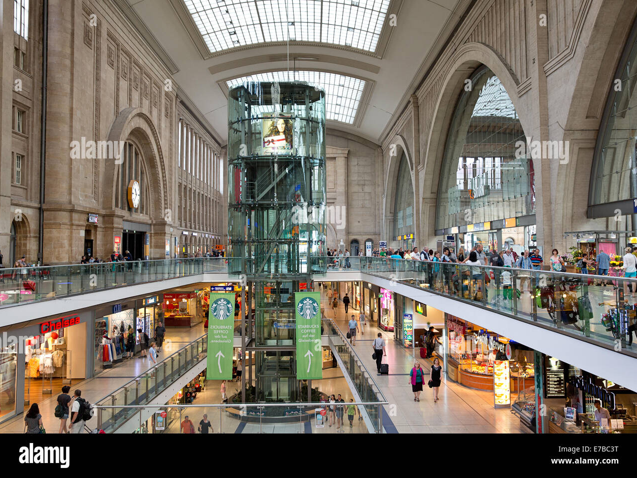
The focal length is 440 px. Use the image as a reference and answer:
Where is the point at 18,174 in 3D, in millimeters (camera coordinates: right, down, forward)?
(-12744, -2723, 18866)

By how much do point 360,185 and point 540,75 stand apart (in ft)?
126

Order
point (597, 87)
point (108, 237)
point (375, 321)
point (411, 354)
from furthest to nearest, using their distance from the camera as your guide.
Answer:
point (375, 321) → point (108, 237) → point (411, 354) → point (597, 87)

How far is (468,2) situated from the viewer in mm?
24075

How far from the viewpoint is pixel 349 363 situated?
57.1 feet

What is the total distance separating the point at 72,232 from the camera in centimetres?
2083

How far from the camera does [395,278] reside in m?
19.7

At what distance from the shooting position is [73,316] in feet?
50.7

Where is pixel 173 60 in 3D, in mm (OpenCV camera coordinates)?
(-11108, -13649, 34069)

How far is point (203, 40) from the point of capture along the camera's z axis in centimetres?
3382

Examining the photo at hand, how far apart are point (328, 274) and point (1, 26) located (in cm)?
1879

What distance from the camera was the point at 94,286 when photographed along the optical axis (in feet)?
48.3

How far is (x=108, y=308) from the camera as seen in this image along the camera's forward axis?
18.8 m

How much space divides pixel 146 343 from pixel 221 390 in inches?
177

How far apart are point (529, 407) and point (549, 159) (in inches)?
368

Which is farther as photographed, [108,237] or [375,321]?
[375,321]

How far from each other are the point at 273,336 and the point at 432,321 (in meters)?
7.30

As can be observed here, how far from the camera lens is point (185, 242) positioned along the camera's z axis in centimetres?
4038

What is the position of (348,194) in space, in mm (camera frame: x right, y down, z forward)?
(3772, -5474, 55061)

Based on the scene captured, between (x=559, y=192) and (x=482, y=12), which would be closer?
(x=559, y=192)

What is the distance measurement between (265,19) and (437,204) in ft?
64.9

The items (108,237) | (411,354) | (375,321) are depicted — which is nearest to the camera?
(411,354)

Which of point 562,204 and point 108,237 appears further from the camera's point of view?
point 108,237
